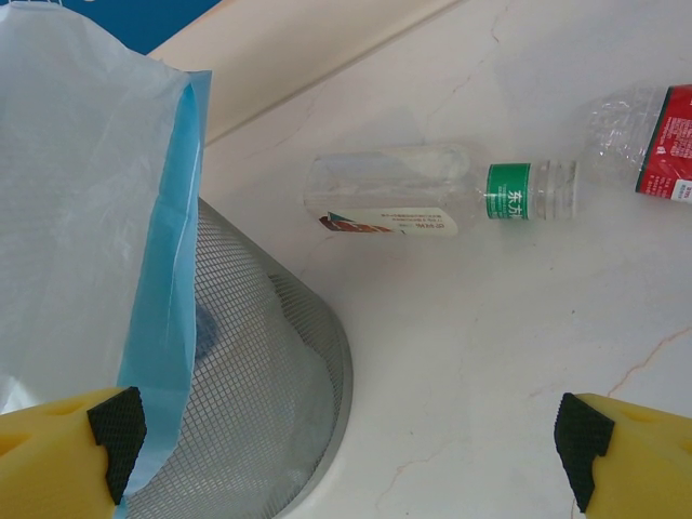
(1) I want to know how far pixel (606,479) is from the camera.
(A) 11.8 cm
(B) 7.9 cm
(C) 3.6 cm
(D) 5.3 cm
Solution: (B) 7.9 cm
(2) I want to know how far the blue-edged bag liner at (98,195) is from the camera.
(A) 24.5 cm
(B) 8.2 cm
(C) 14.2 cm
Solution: (C) 14.2 cm
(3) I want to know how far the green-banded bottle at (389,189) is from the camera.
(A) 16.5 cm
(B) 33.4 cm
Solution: (B) 33.4 cm
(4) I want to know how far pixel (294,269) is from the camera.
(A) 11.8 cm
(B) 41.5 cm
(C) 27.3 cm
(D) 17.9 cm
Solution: (B) 41.5 cm
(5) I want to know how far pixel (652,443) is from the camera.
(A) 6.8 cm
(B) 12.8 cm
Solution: (A) 6.8 cm
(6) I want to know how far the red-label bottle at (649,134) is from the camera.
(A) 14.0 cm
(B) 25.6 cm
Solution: (B) 25.6 cm
